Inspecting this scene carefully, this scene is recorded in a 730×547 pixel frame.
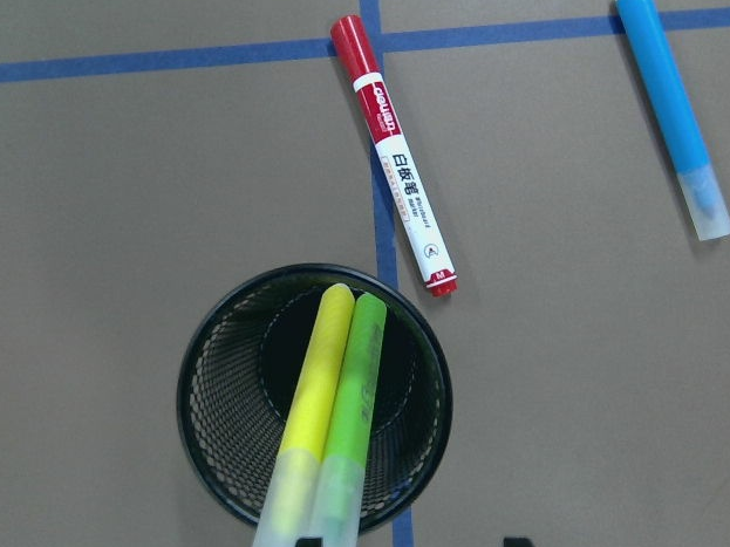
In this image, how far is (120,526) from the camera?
27.1 centimetres

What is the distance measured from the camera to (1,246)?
0.909ft

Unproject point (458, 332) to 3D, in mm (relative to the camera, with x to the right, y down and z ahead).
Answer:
(47, 29, 271)

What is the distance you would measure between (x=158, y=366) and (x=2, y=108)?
158 millimetres

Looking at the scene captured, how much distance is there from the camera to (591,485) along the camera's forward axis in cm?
26.6

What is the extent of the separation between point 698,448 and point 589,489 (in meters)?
0.057

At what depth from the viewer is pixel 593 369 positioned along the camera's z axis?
0.880 ft

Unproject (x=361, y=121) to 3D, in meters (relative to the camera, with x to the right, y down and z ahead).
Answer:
(-0.002, -0.078, 0.276)

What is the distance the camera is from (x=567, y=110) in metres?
0.273

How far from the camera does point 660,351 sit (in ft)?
0.879

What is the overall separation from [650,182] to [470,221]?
93 mm

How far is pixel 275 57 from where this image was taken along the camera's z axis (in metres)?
0.278

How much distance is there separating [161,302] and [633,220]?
9.50 inches

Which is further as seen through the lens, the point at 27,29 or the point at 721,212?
the point at 27,29

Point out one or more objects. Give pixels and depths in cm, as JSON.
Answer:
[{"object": "cup", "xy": [202, 423], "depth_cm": 18.7}]

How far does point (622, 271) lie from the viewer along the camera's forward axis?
0.885 feet
